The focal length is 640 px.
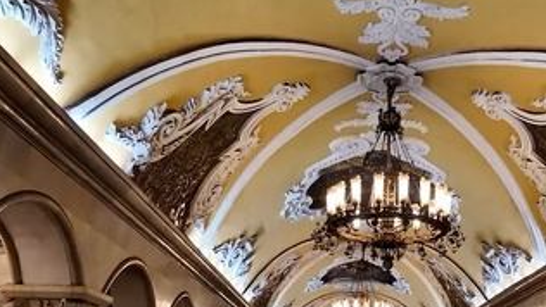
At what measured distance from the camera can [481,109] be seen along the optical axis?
25.1ft

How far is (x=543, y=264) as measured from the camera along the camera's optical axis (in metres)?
9.53

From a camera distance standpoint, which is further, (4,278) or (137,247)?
(4,278)

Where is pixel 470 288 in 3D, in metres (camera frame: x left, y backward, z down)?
(-4.40, -14.07, 3.03)

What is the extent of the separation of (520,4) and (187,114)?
3.57 metres

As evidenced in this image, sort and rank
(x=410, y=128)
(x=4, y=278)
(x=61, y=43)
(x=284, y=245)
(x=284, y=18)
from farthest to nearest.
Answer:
(x=284, y=245) → (x=4, y=278) → (x=410, y=128) → (x=284, y=18) → (x=61, y=43)

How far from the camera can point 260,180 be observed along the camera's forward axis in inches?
390

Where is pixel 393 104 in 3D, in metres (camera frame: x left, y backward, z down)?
(-1.53, -8.05, -0.62)

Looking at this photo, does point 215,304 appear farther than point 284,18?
Yes

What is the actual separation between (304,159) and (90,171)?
4.54 m

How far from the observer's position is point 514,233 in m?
10.3

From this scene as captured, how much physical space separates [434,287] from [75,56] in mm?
14251

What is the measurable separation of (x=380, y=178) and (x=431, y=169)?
151 inches

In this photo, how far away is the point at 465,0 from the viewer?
551 centimetres

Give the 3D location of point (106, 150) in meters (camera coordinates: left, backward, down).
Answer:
(1.51, -6.32, -0.04)

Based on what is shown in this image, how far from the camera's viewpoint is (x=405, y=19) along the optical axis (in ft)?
19.6

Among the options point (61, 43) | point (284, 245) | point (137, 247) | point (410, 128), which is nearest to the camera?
point (61, 43)

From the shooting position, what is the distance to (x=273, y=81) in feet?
24.0

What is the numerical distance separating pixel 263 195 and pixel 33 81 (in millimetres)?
6214

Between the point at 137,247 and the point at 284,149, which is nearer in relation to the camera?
the point at 137,247

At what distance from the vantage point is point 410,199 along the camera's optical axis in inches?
251

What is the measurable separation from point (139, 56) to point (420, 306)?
1698 centimetres

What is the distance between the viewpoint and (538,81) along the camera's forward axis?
21.3ft
